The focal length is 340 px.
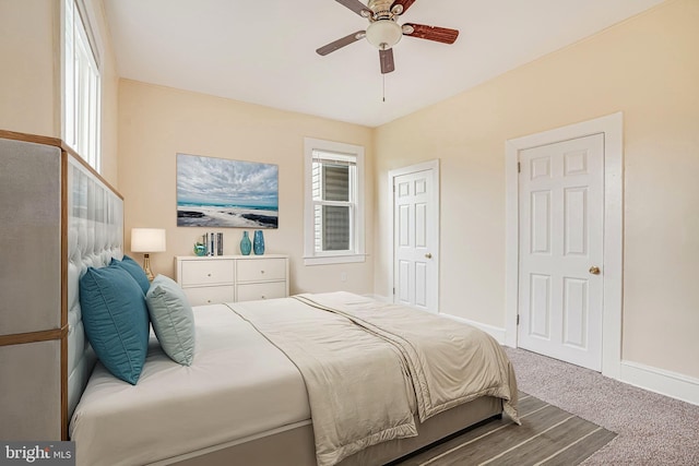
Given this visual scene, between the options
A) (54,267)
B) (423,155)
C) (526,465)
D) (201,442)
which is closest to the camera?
(54,267)

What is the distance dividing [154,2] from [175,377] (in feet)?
8.34

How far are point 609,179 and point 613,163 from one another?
13 cm

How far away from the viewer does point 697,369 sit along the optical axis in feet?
7.54

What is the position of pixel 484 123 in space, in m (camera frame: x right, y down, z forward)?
(1.47, -1.19, 3.72)

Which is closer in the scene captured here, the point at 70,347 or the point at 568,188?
the point at 70,347

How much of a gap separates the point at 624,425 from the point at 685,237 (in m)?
1.35

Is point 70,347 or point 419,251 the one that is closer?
point 70,347

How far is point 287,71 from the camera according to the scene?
3445 mm

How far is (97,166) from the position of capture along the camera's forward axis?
8.38 ft

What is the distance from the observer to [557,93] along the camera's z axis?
309 centimetres

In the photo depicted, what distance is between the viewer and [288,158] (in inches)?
182

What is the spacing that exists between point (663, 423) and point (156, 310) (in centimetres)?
290

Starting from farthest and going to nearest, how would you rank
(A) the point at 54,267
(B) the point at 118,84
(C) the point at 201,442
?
(B) the point at 118,84 → (C) the point at 201,442 → (A) the point at 54,267

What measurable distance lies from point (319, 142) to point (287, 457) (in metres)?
4.09

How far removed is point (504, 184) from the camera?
3527mm

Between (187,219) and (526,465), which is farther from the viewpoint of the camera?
(187,219)

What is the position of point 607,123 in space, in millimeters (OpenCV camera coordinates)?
(2079, -879, 2756)

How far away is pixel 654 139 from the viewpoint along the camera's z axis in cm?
252

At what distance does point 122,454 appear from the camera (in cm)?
113

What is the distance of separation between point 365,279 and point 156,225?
2930 mm

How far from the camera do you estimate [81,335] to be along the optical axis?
128 cm

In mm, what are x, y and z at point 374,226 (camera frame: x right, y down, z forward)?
(386, -103, 5375)
